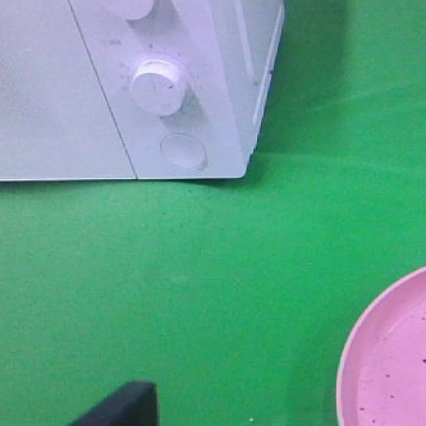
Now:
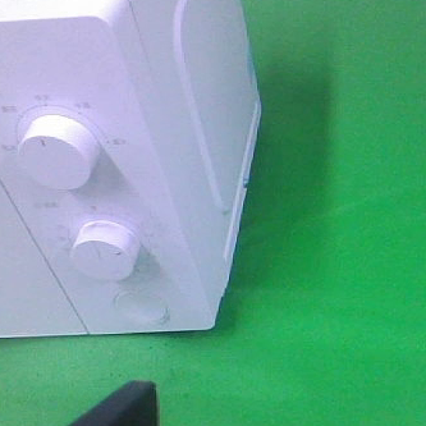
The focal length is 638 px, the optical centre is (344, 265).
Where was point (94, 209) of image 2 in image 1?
[151, 47]
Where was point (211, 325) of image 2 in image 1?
[242, 174]
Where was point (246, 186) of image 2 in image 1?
[271, 72]
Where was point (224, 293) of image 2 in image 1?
[253, 152]
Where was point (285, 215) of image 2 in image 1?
[306, 99]
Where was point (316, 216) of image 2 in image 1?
[333, 101]
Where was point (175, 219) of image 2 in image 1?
[218, 60]
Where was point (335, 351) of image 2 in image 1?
[348, 199]
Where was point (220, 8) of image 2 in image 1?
out of view
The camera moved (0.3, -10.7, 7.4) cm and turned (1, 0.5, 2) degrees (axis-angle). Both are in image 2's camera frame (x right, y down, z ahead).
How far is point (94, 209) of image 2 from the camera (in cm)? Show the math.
In image 1: (151, 47)
Lens distortion: small
With the camera's turn undone = (151, 47) rotated by (-1, -0.5, -2) degrees = (139, 66)
Parallax in y = 66 - 209 = -143 px
Pixels from centre = 66 - 265 = -199 px
Depth = (focal length · move down - pixels from centre · move ahead) / parallax = (638 · (-10.7) - (-199) · 7.4) / (-143) = (-6826.6 - (-1472.6)) / (-143) = -5354 / (-143) = 37.4 cm
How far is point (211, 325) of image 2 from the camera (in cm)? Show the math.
In image 1: (242, 174)
Lens distortion: small
With the camera's turn undone = (242, 174) rotated by (-1, -0.5, -2) degrees = (234, 189)
Parallax in y = 189 - 325 = -136 px
Pixels from centre = 189 - 265 = -76 px
Depth = (focal length · move down - pixels from centre · move ahead) / parallax = (638 · (-10.7) - (-76) · 7.4) / (-136) = (-6826.6 - (-562.4)) / (-136) = -6264.2 / (-136) = 46.1 cm
